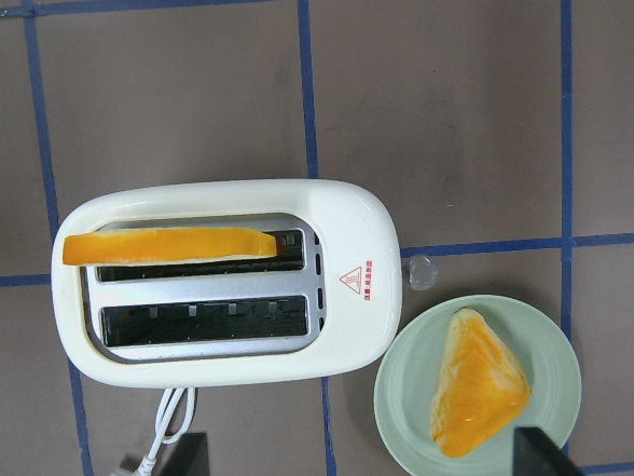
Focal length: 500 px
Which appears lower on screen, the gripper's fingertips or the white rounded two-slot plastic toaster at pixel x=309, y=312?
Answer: the gripper's fingertips
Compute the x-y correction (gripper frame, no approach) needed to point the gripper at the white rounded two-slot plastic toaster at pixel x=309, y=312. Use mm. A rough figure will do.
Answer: 19 to the left / 6 up
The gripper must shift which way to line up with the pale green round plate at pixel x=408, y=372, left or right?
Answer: right
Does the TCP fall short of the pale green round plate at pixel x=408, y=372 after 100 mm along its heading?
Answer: yep
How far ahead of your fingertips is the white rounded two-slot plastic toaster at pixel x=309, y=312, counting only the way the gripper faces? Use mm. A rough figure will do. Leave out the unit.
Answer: 159
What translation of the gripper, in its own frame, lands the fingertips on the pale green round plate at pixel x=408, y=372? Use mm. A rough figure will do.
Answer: 73 to the right / 90 down / 323 forward
